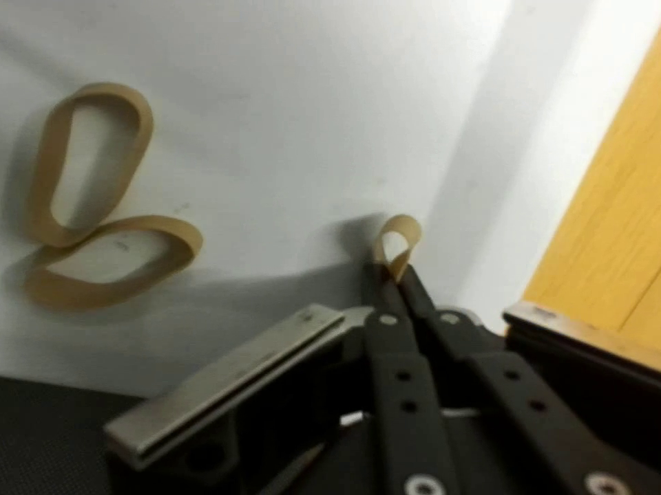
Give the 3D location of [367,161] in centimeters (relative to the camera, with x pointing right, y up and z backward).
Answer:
(1.1, 2.7, -16.0)

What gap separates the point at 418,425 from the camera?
3.21 inches

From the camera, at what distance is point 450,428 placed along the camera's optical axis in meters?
0.091

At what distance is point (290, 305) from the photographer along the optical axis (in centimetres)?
18.0

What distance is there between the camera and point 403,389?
9.2cm

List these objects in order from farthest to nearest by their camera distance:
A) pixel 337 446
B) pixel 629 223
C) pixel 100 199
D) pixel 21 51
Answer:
pixel 629 223
pixel 100 199
pixel 21 51
pixel 337 446

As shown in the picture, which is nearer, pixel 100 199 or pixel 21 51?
pixel 21 51

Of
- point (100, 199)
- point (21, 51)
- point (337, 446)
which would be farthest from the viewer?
point (100, 199)

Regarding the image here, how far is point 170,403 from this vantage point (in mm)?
93

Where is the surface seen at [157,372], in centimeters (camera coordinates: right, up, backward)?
(-6.5, -4.7, -18.7)

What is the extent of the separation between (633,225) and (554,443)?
0.332 meters

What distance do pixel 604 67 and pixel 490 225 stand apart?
0.056m

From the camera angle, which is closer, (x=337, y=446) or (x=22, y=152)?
(x=337, y=446)

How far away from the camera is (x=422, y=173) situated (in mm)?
163

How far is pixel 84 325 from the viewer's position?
0.175 meters

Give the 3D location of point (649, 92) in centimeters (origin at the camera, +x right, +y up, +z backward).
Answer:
(19.3, 9.4, -31.8)

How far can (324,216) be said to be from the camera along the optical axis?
167mm

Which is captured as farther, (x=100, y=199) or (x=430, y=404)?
(x=100, y=199)

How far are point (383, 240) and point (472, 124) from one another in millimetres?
45

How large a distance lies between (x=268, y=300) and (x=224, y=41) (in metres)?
0.086

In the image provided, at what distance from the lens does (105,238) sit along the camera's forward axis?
6.34 inches

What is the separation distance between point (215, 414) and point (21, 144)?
0.356 ft

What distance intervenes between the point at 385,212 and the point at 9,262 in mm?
125
